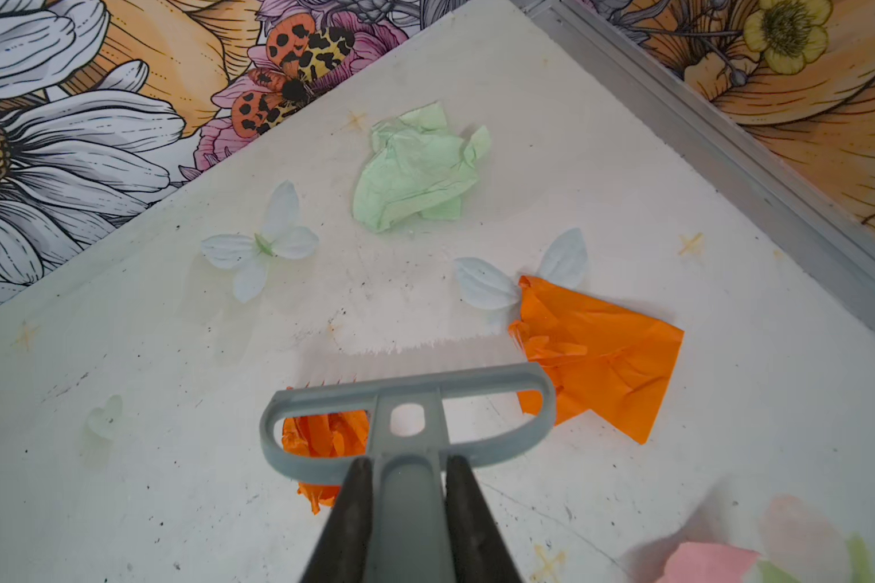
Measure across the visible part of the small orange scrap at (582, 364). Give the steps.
Actual size ≈ 8.4 cm
Opposite edges: (562, 422), (604, 302)
Size in pixels = √((604 − 562)² + (422 − 302)²) = 127 px
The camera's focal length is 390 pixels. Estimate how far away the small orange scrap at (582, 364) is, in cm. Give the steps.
Distance from the camera = focal length × actual size ÷ size in pixels = 390 × 8.4 ÷ 127 = 25.8 cm
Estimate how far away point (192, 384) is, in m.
0.32
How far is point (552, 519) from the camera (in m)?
0.24
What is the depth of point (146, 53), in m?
0.31
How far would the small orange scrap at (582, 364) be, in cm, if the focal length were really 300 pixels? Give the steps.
Distance from the camera = focal length × actual size ÷ size in pixels = 300 × 8.4 ÷ 127 = 19.8 cm
